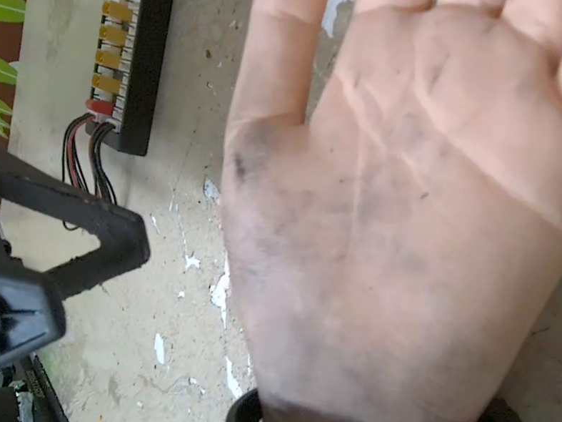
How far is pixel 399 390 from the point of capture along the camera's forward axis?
0.313ft

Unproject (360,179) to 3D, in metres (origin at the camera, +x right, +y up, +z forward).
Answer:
(0.018, 0.006, 0.107)

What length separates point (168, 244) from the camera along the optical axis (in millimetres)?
297

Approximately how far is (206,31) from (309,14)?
6.59 inches

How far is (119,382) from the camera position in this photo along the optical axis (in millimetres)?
338

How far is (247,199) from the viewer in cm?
11.5

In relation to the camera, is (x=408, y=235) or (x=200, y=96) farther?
(x=200, y=96)

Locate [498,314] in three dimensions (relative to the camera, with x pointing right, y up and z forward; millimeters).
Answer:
(44, -20, 91)

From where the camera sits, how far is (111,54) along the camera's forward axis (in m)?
0.330

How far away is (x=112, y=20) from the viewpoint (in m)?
0.344

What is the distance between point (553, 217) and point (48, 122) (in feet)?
1.688

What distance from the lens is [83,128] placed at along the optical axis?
0.388 m

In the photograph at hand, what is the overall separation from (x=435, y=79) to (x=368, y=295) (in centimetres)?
4.5

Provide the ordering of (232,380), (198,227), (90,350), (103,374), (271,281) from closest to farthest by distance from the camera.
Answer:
1. (271,281)
2. (232,380)
3. (198,227)
4. (103,374)
5. (90,350)

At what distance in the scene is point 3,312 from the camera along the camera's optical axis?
11.9cm

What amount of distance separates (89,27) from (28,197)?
311 millimetres

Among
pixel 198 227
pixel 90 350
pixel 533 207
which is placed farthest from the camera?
pixel 90 350

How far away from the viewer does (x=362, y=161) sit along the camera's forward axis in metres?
0.108

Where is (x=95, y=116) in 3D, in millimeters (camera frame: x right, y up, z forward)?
(-122, 57, 349)

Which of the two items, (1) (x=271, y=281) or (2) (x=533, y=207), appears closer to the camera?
(2) (x=533, y=207)

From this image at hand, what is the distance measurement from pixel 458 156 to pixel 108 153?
0.327 meters

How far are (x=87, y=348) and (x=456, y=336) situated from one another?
35.5 centimetres
